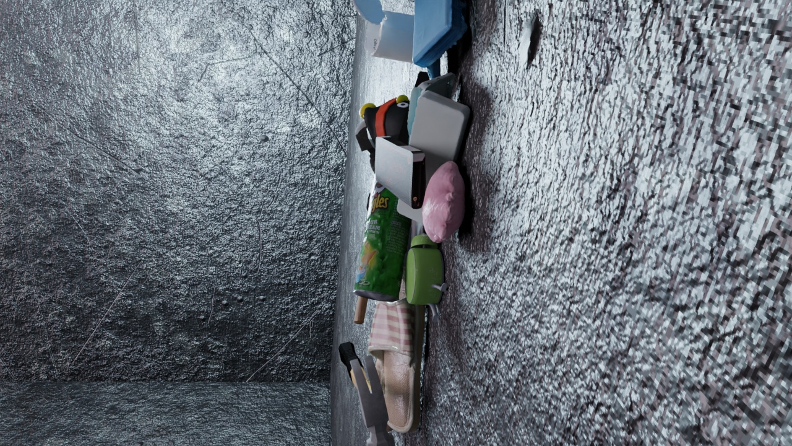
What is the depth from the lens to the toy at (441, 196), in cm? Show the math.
Edges: (443, 163), (443, 241)
Real size across the line of sight ≈ 9.4 cm
Apparent size = 241 - 163 = 78 px
Focal length ≈ 570 px
Depth = focal length · real size / apparent size = 570 · 9.4 / 78 = 68.7 cm
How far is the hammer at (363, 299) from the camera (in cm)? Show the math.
Edges: (372, 193), (356, 323)
Real size across the line of sight ≈ 28.1 cm
Apparent size = √((372 - 356)² + (323 - 193)²) = 131 px
Depth = focal length · real size / apparent size = 570 · 28.1 / 131 = 122.3 cm
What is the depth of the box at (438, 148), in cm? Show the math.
Edges: (444, 74), (420, 223)
Real size across the line of sight ≈ 20.6 cm
Apparent size = √((444 - 420)² + (223 - 74)²) = 151 px
Depth = focal length · real size / apparent size = 570 · 20.6 / 151 = 77.8 cm
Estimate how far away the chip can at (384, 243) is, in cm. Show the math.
Edges: (391, 192), (372, 299)
Real size across the line of sight ≈ 16.7 cm
Apparent size = √((391 - 372)² + (299 - 192)²) = 109 px
Depth = focal length · real size / apparent size = 570 · 16.7 / 109 = 87.3 cm
